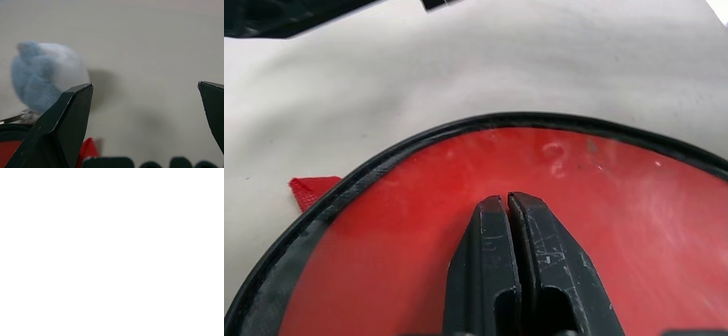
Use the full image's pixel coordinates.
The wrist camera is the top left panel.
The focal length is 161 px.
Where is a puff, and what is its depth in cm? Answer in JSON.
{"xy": [44, 75], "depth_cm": 12.6}
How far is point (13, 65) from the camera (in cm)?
13.8
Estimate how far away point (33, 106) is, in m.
0.144
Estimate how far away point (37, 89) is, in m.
0.133
